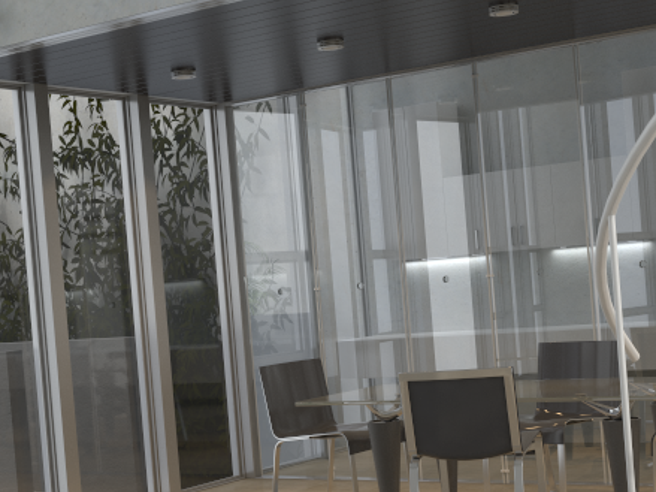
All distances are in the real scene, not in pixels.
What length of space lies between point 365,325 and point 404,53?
76.3 inches

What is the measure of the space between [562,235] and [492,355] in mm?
884

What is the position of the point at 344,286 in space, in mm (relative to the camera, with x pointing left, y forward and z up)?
(-112, 9003, -276)

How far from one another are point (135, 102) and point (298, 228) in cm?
140

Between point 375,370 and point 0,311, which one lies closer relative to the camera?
point 0,311

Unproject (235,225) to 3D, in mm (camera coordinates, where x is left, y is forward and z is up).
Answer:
(665, 9531, 148)

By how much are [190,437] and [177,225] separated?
1.47 metres

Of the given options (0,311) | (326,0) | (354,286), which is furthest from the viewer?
(354,286)

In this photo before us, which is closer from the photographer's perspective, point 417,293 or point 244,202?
point 417,293

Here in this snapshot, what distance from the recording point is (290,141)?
9.22 m

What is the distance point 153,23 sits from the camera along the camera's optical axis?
6540 mm

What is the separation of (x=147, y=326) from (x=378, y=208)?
1730mm

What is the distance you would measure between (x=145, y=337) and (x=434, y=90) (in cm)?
249

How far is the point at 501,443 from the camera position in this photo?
603 centimetres

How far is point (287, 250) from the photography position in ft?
30.4

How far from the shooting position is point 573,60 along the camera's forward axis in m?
8.08

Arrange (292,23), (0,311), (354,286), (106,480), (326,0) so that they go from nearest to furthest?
(326,0) → (292,23) → (0,311) → (106,480) → (354,286)

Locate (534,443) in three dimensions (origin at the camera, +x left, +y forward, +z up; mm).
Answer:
(-1021, 6517, -977)

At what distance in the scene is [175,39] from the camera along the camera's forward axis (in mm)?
7006

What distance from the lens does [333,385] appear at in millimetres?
9052

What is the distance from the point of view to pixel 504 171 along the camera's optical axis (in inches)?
327

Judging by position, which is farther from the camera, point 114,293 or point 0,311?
point 114,293

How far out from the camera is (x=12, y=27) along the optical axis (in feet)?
22.3
